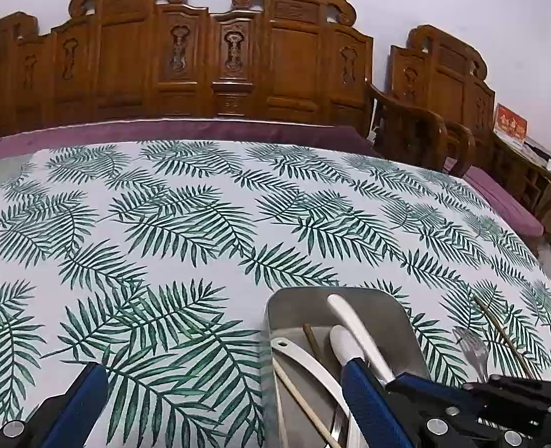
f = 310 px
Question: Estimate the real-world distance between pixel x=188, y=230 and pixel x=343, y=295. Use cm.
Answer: 20.8 centimeters

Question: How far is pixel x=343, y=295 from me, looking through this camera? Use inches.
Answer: 10.0 inches

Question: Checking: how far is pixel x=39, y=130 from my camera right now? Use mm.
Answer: 1018 millimeters

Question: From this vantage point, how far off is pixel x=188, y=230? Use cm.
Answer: 36.9 centimeters

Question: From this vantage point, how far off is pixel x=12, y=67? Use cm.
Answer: 90.9 centimeters

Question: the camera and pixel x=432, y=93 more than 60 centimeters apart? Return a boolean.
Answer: true

